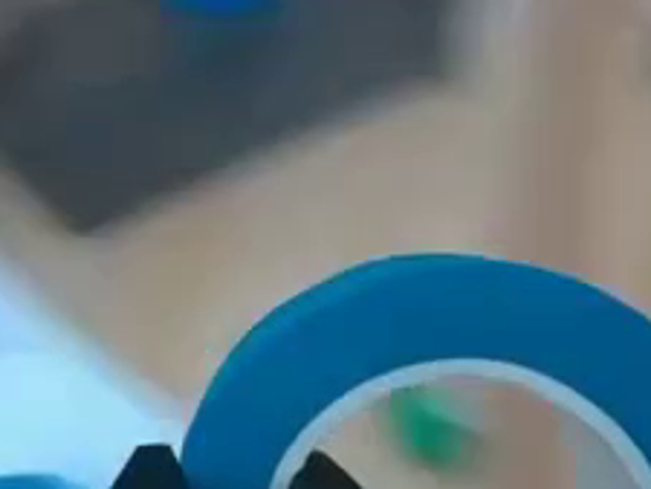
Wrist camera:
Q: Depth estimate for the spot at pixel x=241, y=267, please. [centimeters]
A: 34.0 centimeters.
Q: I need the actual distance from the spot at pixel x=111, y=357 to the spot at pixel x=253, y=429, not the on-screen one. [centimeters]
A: Around 24.3 centimeters.
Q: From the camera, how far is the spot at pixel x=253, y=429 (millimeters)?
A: The camera is 96 millimeters from the spot at pixel x=253, y=429.
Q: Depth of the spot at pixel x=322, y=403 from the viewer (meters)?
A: Estimated at 0.097 meters.
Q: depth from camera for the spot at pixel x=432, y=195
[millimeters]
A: Around 347 millimeters.
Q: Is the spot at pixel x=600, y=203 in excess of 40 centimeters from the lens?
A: no
